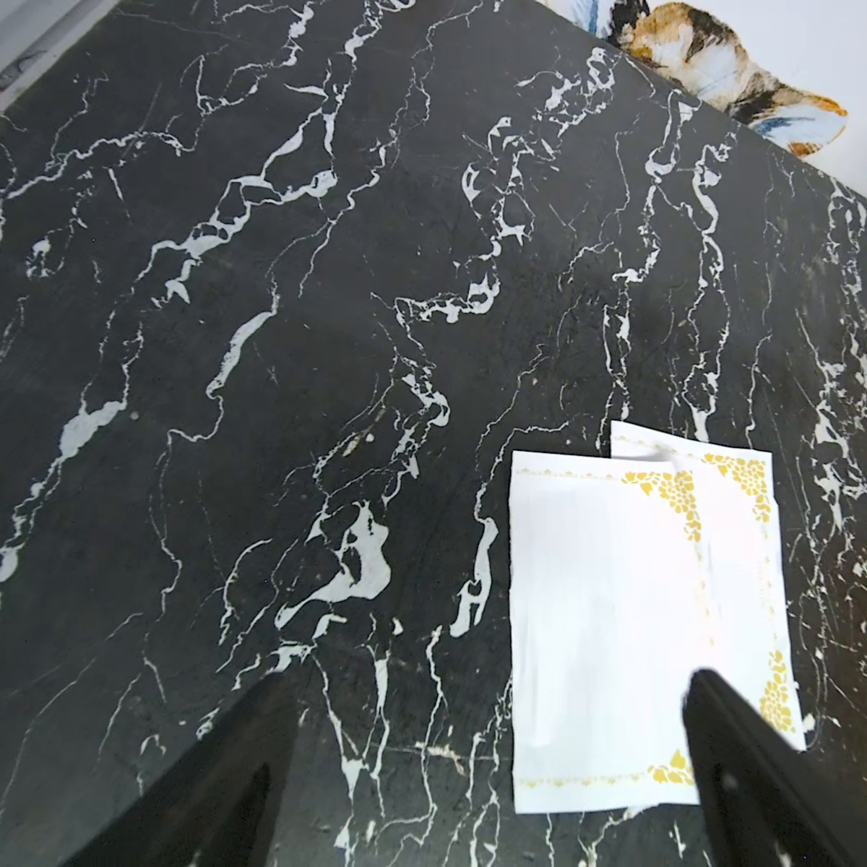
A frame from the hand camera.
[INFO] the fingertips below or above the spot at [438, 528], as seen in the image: below
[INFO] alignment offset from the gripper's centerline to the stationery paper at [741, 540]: right by 137 mm; down by 86 mm
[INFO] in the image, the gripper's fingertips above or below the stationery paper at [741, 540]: below
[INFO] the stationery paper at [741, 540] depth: 267 mm
